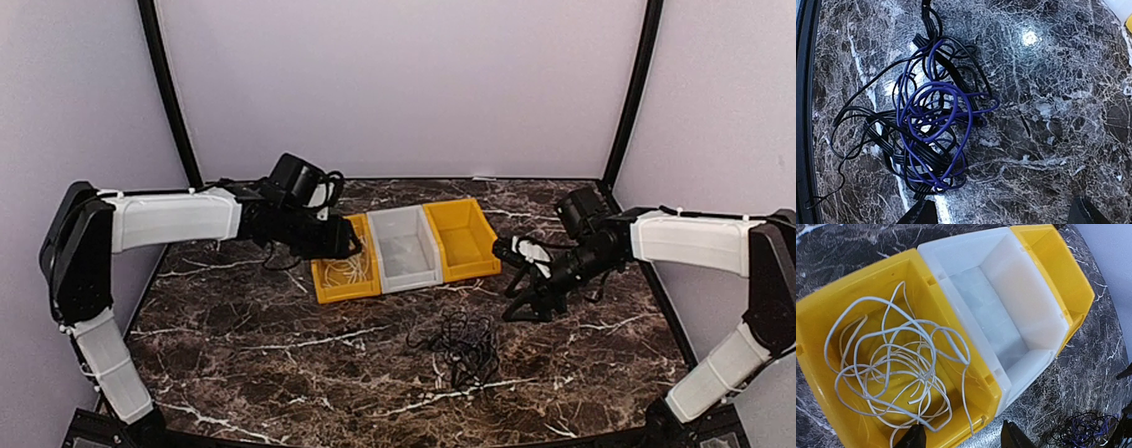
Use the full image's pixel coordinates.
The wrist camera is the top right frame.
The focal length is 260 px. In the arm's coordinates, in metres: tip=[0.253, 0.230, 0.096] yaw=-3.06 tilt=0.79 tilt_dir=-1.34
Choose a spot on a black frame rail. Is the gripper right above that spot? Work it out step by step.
Black frame rail: at (800, 128)
Where the gripper would land: (1021, 192)
Gap right in the picture: about -0.253 m
Gap up in the picture: about 0.046 m
Picture right, in the arm's axes = (cos(yaw), sin(yaw)) = (cos(-3.06), sin(-3.06)) = (-0.997, -0.082)
Picture up, in the arm's axes = (-sin(yaw), cos(yaw)) = (0.082, -0.997)
Move = gap right * picture right + gap up * picture up = -0.253 * (-0.997, -0.082) + 0.046 * (0.082, -0.997) = (0.256, -0.025) m
Target = tip + move = (0.253, 0.230) + (0.256, -0.025) = (0.509, 0.205) m
Distance to move = sqrt(0.256^2 + (-0.025)^2) = 0.257 m
Lined up (within 0.02 m)? 0.257 >= 0.02, so no
